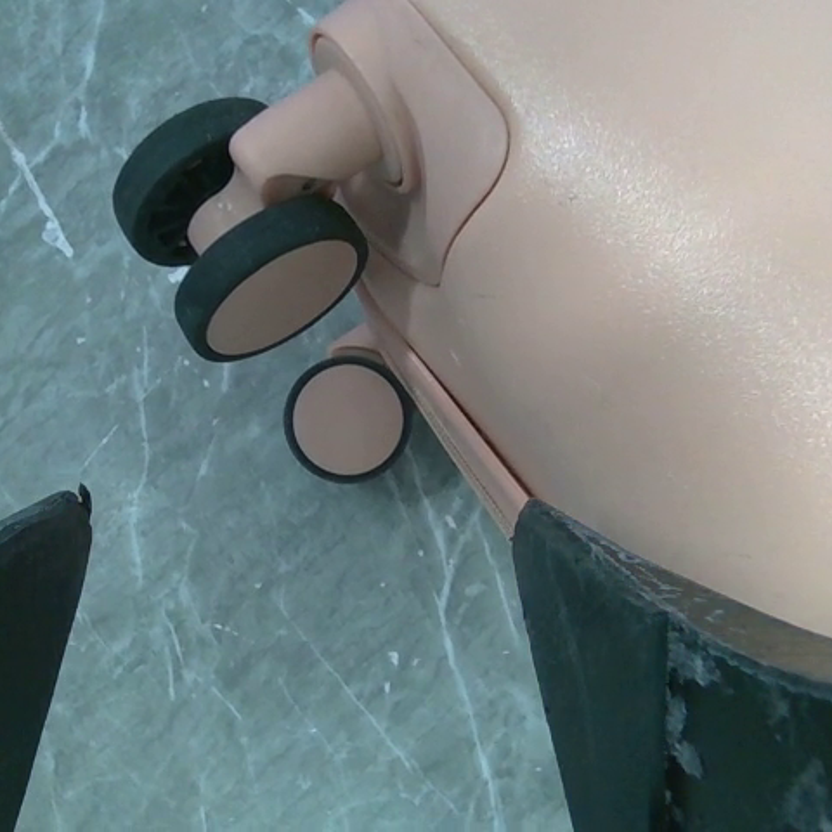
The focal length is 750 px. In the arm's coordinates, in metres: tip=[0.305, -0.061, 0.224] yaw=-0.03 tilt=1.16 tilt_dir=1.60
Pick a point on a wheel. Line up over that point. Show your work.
Wheel: at (179, 165)
Going straight down, the gripper lands at: (378, 577)
Offset right in the picture ≈ -0.033 m
Offset up in the picture ≈ 0.087 m
Picture right, in the arm's axes = (cos(yaw), sin(yaw)) = (cos(-0.03), sin(-0.03)) = (1.000, -0.030)
Picture up, in the arm's axes = (-sin(yaw), cos(yaw)) = (0.030, 1.000)
Move = offset right · picture right + offset up · picture up = -0.033 · (1.000, -0.030) + 0.087 · (0.030, 1.000) = (-0.030, 0.088) m
New position = tip + move = (0.305, -0.061) + (-0.030, 0.088) = (0.275, 0.027) m
Distance to move = √((-0.030)² + 0.088²) = 0.093 m
Lined up to begin with (within 0.02 m)? 0.093 ≥ 0.02, so no
